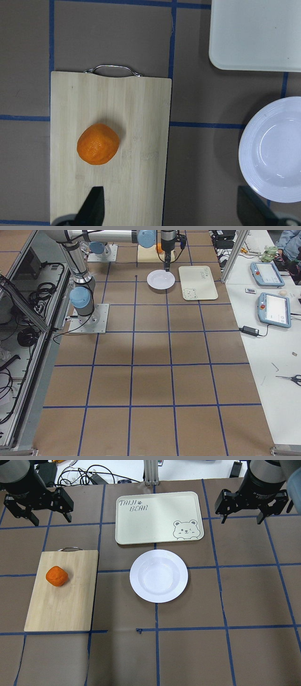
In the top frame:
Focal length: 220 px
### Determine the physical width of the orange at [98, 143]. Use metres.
approximately 0.076 metres

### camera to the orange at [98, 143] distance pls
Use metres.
approximately 0.388 metres

